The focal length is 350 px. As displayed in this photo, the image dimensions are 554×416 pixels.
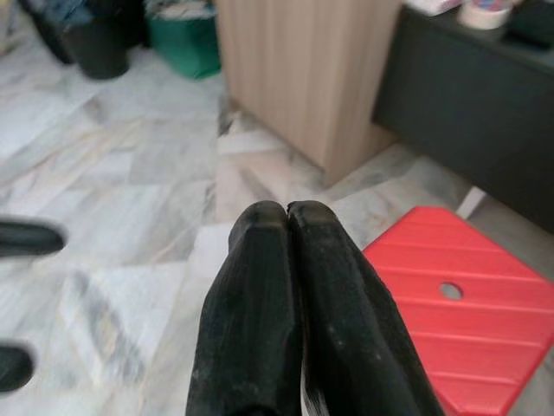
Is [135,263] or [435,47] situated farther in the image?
[135,263]

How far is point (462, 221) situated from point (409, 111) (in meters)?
0.483

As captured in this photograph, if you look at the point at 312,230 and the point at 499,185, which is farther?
the point at 499,185

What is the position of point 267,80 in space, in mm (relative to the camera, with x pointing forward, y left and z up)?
(1150, 26, 416)

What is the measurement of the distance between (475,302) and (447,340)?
3.10 inches

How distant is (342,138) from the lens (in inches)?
42.54

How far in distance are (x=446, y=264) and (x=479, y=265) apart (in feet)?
0.177

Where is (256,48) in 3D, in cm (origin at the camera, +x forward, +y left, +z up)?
(110.2, 6.0, 50.2)

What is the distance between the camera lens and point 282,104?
1.161 metres

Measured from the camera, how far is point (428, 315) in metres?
0.492

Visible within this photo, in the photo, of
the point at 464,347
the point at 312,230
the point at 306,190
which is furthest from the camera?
the point at 306,190

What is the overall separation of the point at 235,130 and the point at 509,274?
1119mm

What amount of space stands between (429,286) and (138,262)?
2.766 feet

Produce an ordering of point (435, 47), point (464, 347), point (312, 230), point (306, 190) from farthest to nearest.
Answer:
1. point (306, 190)
2. point (435, 47)
3. point (464, 347)
4. point (312, 230)

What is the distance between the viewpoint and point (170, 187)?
48.81 inches

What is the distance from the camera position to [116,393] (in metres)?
0.839

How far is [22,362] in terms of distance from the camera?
0.550 ft

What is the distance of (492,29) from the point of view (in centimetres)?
79.3

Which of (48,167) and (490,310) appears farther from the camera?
(48,167)

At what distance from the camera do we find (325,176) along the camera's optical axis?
118.6 centimetres

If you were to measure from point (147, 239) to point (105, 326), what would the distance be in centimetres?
28.0

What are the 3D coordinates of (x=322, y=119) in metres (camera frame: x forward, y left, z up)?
(1.038, -0.140, 0.258)

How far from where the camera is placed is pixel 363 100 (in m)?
1.018
